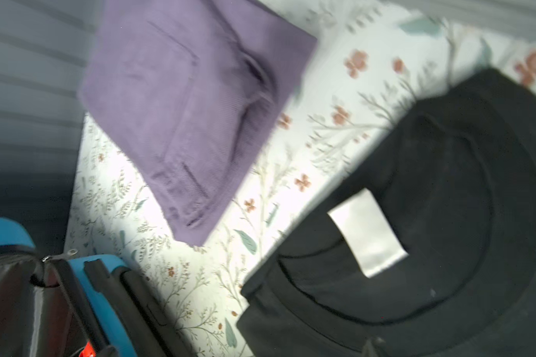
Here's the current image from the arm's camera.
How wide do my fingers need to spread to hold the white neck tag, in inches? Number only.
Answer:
1.1
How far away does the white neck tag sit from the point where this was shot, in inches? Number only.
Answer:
6.8
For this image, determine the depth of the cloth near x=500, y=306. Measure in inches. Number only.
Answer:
5.5
